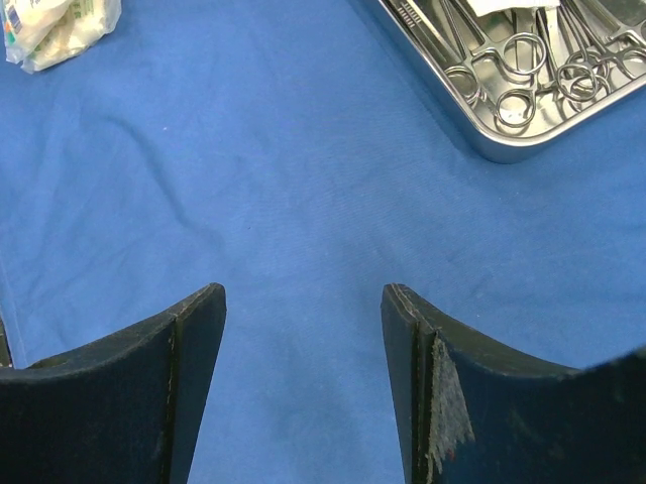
- The tray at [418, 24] sideways from the fingers: how far?
A) 82 mm right
B) 82 mm left
- A)
- Left of the end effector or right of it, where's the blue cloth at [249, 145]?
A) right
B) left
- B)
- does the white printed packet at [88, 19] fall within 260 mm of gripper tips
A) No
B) Yes
- A)
